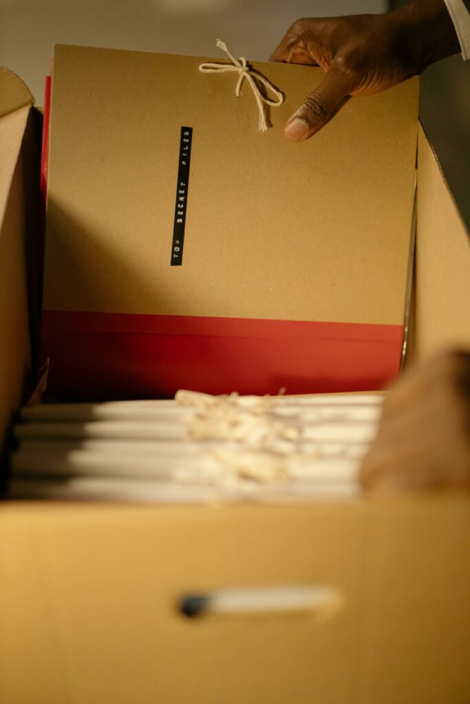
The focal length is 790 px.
Query: For a two-finger grasp, how wide is the black label seen at (181, 196)? Reply in plain English.
Result: Just about 0.008 m.
Query: What depth would a depth sensor at the camera report for the black label seen at (181, 196)? Reply in plain English.
Result: That's 0.642 m.
Query: What does the black label seen at (181, 196) measure lengthwise? Reply in plain English.
Result: 0.113 m or so.
Query: So how far away from us is the twine bow seen at (251, 80) in this picture? Reply in plain English.
Result: Roughly 0.628 m.
Query: How far back from the lens is the red band on folder seen at (211, 355)? Reply in plain English.
Result: Its depth is about 0.681 m.
Query: Compute the depth of the stack of file folders seen at (195, 449) in camera coordinates. Reply in plain English.
Result: Roughly 0.534 m from the viewpoint.
